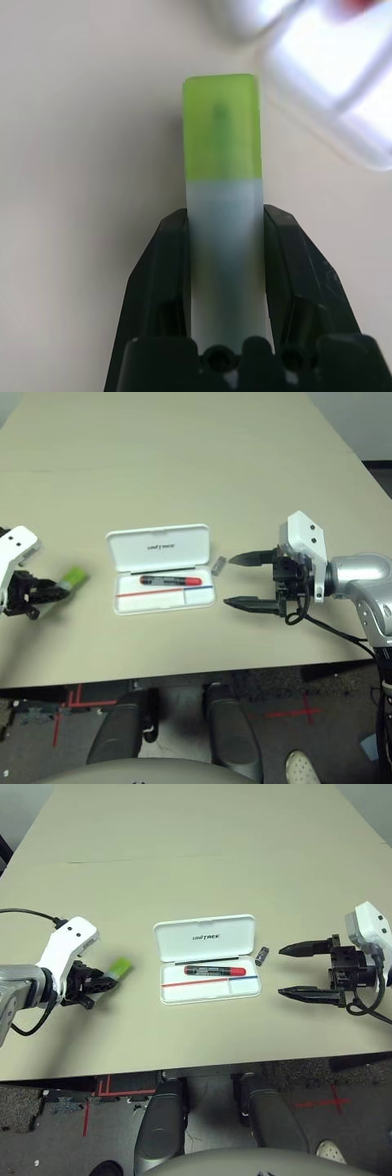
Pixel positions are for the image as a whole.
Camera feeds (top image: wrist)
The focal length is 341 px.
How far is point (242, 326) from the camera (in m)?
0.11
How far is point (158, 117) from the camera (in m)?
0.16
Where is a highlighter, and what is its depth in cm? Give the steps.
Pixel: (222, 129)
Opposite edges: (188, 215), (262, 213)
Size in pixels = sqrt((262 - 188)**2 + (215 - 213)**2) = 74 px
Physical size ~ 2.4 cm
Distance from the camera = focal length * physical size / size in pixels = 341 * 2.4 / 74 = 11.1 cm
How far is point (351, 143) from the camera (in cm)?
15.8
